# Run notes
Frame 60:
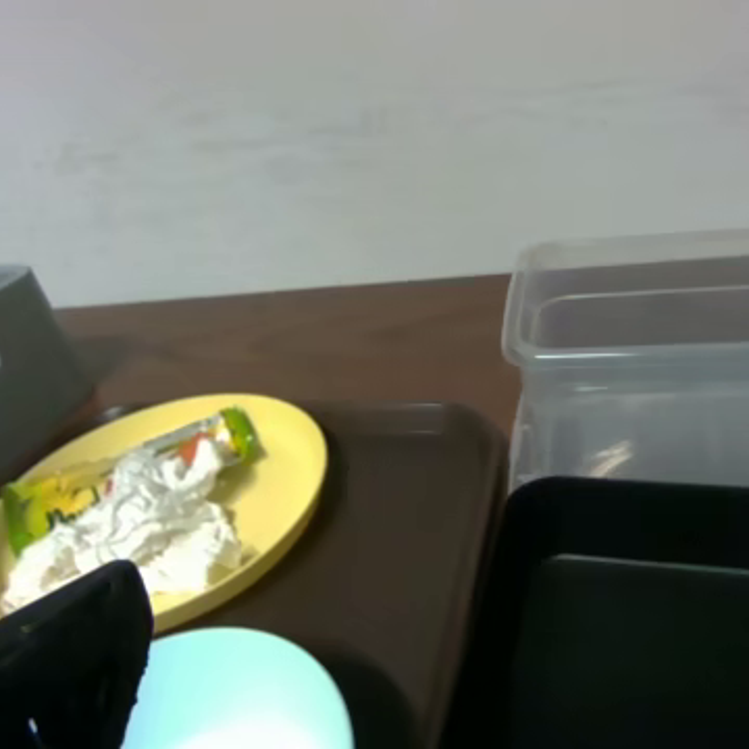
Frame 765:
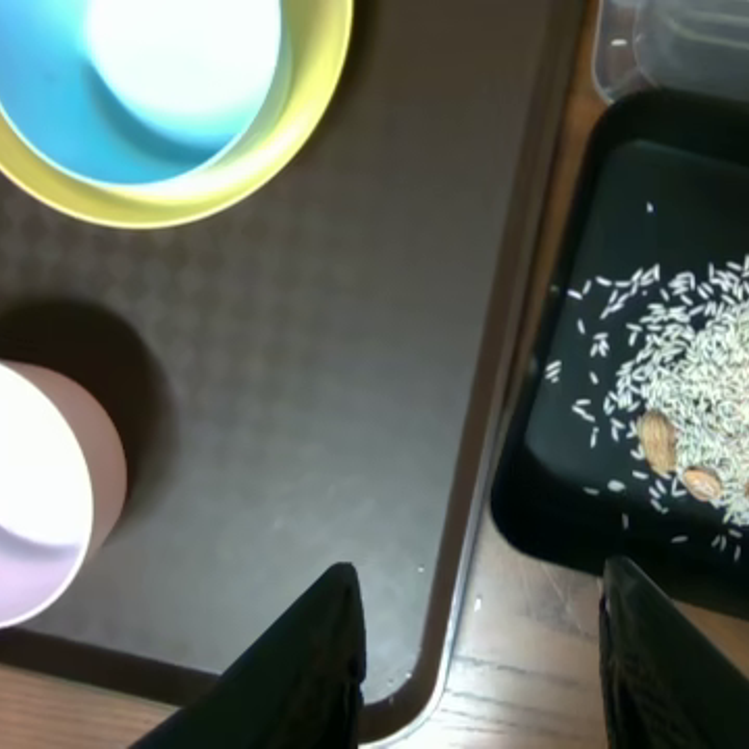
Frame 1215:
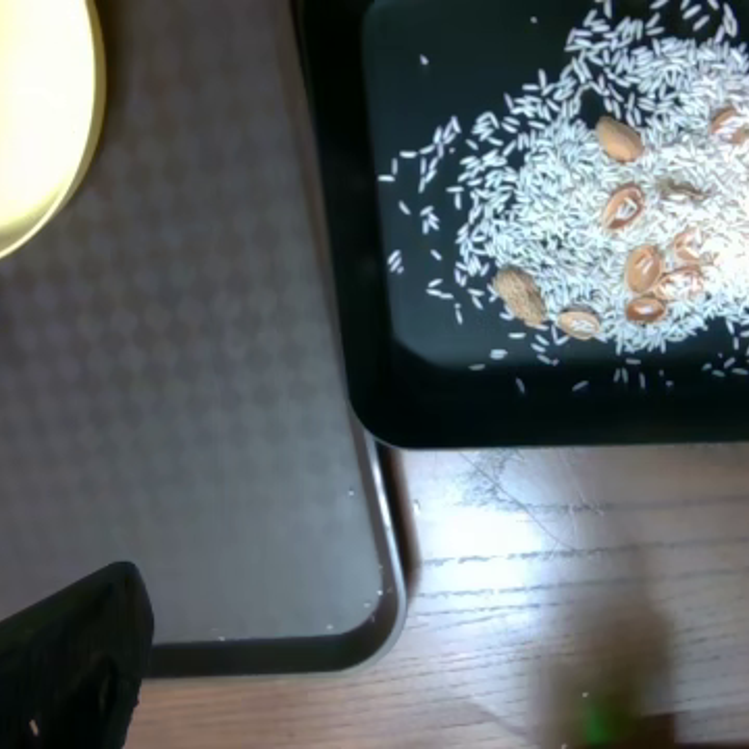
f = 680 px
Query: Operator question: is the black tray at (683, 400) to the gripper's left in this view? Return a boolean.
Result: False
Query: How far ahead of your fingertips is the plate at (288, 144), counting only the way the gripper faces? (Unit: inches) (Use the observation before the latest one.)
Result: About 9.2 inches.
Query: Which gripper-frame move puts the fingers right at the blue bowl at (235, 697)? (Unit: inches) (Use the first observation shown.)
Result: 3.4 inches left; 5.6 inches down; 4.1 inches forward.
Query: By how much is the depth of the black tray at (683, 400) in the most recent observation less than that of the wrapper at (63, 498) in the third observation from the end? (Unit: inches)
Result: 3.0 inches.
